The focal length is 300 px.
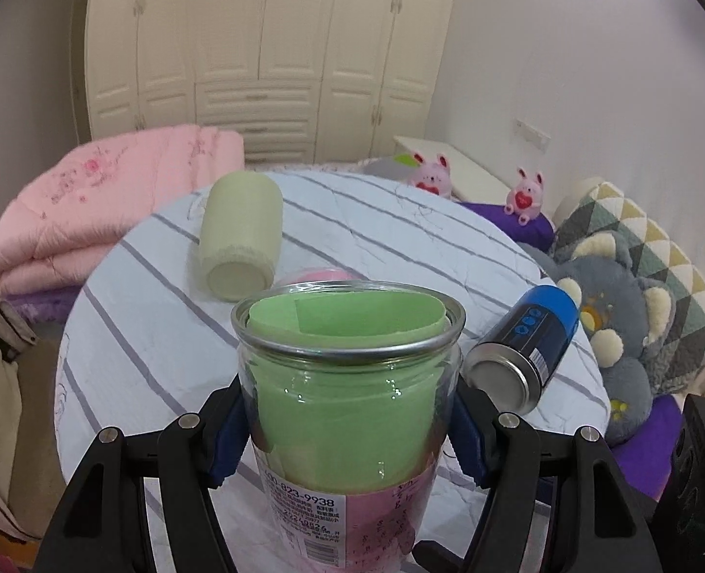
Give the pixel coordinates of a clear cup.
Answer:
[348, 401]

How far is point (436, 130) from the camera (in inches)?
70.70

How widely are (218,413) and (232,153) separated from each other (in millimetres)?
1260

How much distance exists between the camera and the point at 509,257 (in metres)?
0.35

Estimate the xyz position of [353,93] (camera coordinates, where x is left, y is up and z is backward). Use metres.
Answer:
(-0.015, 1.234, -1.635)

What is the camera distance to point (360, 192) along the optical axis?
41.2 cm

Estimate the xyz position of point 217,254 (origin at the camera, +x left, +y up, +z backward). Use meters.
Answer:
(0.098, 0.023, -0.202)

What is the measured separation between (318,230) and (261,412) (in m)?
0.27

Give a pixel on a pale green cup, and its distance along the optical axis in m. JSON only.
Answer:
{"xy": [238, 240], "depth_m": 0.208}

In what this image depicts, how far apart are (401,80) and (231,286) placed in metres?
2.00

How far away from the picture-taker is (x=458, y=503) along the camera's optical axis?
14.2 centimetres

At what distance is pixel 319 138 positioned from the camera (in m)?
1.80

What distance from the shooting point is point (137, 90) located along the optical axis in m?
1.16

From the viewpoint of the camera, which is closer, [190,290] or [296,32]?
[190,290]

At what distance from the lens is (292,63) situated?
4.589 ft

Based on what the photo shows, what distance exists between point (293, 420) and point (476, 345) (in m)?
0.16

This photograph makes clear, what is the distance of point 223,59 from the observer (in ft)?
4.09

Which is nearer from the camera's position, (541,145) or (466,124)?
(541,145)

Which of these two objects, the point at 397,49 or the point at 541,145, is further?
the point at 397,49
